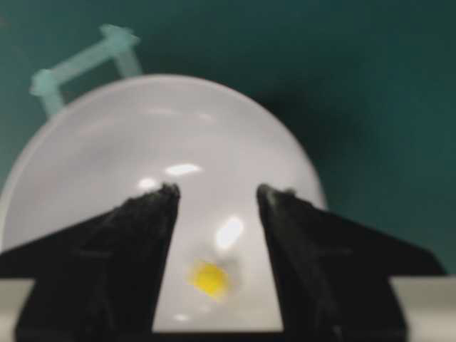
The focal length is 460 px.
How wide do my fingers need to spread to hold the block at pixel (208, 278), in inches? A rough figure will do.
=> approx. 1 inch
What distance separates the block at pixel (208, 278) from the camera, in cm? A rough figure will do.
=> approx. 27 centimeters
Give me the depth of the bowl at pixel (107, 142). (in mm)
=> approx. 251 millimeters
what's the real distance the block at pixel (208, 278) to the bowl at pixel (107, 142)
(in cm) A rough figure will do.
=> approx. 10 centimeters
